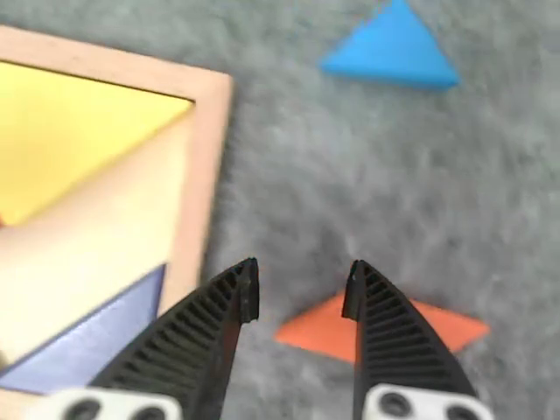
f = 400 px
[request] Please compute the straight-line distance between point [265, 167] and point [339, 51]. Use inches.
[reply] 1.8
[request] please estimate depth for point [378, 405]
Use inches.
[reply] 2.9
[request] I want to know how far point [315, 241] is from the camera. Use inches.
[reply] 5.6
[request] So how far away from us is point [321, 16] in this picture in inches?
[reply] 5.5
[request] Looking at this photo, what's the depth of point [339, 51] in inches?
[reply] 5.1
